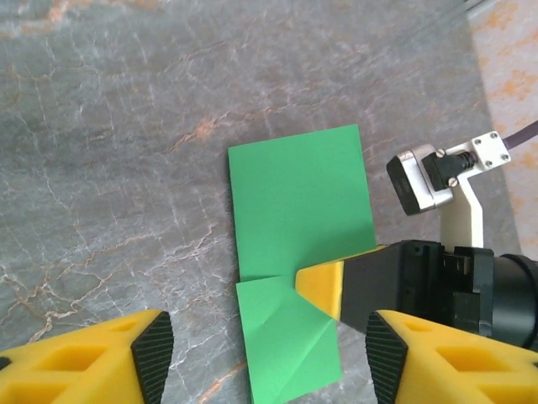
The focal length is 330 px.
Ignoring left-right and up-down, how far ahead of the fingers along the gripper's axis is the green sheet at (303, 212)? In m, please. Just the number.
0.148
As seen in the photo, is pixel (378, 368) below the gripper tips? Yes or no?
yes
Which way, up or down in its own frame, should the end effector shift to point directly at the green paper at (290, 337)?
down
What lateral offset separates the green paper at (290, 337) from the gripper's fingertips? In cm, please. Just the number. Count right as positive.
1.5
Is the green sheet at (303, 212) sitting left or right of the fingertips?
right
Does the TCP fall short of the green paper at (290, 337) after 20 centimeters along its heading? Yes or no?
no
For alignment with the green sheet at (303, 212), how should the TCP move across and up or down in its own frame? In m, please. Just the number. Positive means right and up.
[0.025, -0.041]
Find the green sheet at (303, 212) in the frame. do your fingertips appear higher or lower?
lower
